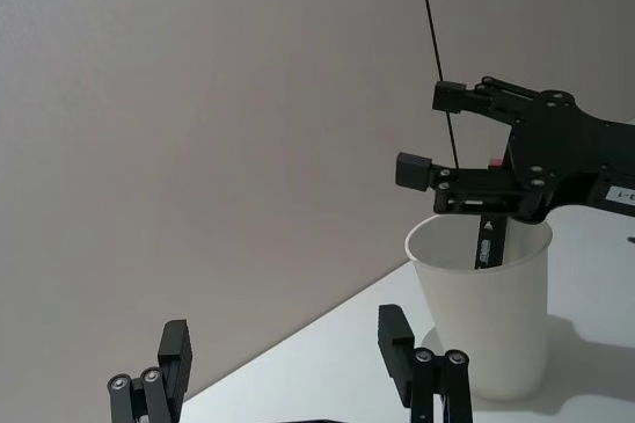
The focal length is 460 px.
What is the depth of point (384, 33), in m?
0.442
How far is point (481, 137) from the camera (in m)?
0.525
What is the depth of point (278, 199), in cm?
40.9
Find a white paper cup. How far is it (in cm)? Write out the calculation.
Position in the image: (489, 313)
Edges: (429, 305), (546, 310)
Apparent span = √((546 - 429)² + (310 - 305)²) = 117 px
Actual span ≈ 7.0 cm
Depth = focal length · actual span / apparent span = 460 · 7.0 / 117 = 27.5 cm
